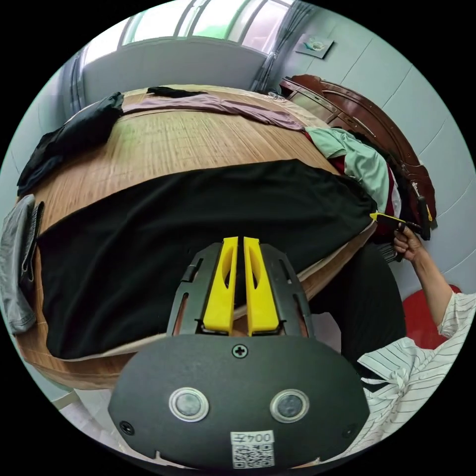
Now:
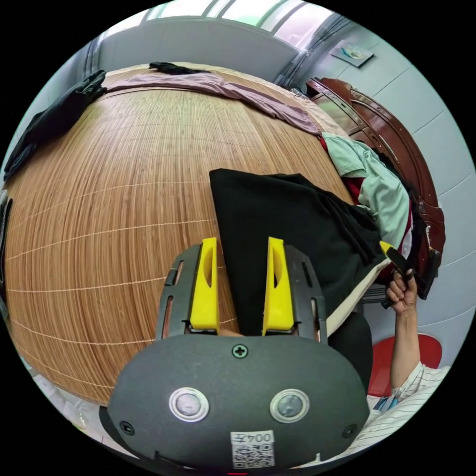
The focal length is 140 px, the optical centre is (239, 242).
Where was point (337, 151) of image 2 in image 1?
[320, 140]
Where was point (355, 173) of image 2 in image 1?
[337, 153]
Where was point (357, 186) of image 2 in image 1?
[341, 163]
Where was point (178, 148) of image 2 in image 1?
[221, 152]
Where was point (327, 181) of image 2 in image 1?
[318, 163]
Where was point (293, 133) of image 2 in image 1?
[284, 133]
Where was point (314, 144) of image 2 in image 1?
[301, 139]
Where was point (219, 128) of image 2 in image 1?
[239, 138]
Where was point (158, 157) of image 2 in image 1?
[212, 158]
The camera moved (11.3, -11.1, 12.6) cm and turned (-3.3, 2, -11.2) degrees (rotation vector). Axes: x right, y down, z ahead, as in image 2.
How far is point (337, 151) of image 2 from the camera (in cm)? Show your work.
Match in image 1: (320, 140)
Lens distortion: too large to triangulate
Estimated depth ≈ 49.1 cm
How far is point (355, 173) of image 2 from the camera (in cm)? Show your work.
Match in image 1: (337, 153)
Lens distortion: too large to triangulate
Estimated depth ≈ 44.2 cm
